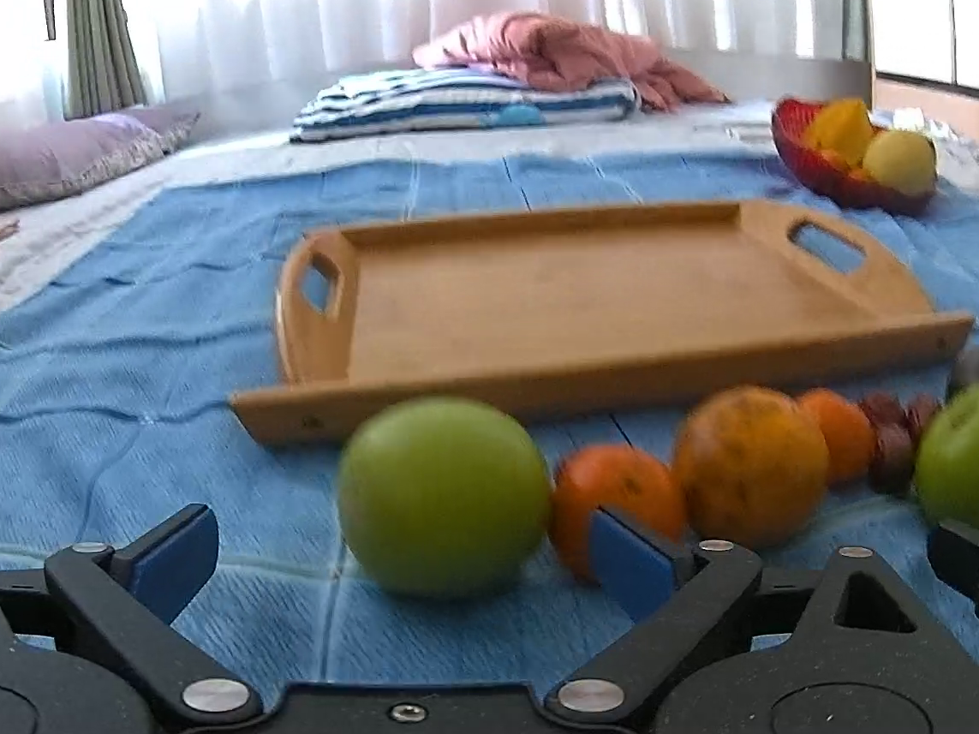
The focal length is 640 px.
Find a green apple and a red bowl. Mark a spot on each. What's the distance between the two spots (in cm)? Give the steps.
Green apple: at (443, 498), depth ≈ 16.1 cm
Red bowl: at (839, 176), depth ≈ 52.7 cm
Difference across the image ≈ 48.4 cm
Depth difference = 52.7 - 16.1 = 36.6 cm
Distance = √(difference across the image² + depth difference²) = √(48.4² + 36.6²) = 60.7 cm
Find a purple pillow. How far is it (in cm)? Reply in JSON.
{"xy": [60, 159], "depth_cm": 115.0}
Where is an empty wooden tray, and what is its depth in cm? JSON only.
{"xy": [582, 305], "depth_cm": 35.0}
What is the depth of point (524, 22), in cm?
114.9
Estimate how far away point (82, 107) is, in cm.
148.2
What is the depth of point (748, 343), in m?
0.249
